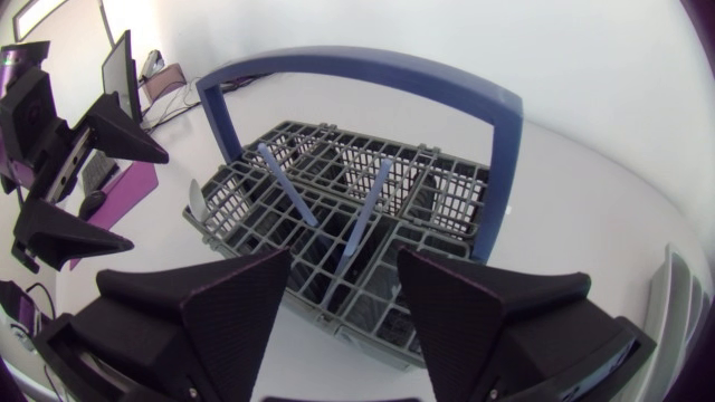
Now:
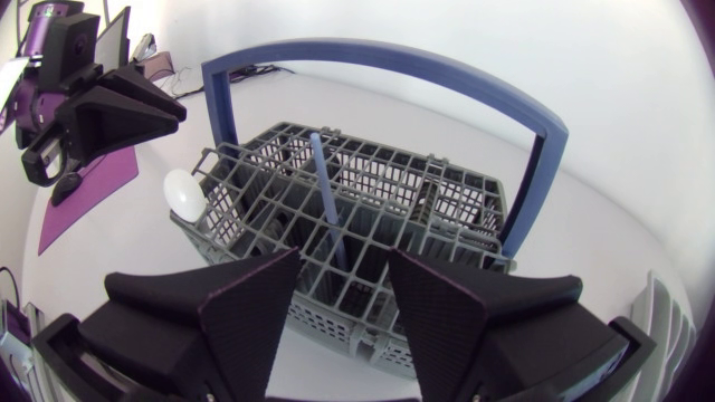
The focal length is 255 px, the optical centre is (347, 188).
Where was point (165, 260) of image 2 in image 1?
[185, 258]
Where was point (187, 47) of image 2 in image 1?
[195, 57]
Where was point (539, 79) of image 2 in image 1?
[535, 50]
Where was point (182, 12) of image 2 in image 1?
[185, 25]
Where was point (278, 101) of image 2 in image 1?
[284, 100]
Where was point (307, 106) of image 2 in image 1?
[312, 102]
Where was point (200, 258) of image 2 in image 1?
[215, 253]
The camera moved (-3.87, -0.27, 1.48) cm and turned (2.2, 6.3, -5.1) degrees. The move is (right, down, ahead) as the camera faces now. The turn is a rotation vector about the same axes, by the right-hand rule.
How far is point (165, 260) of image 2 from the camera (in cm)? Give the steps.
In image 1: (185, 258)
Lens distortion: too large to triangulate
Estimated depth ≈ 24.9 cm
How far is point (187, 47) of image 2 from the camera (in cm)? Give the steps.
In image 1: (195, 57)
Lens distortion: too large to triangulate
Estimated depth ≈ 121.0 cm
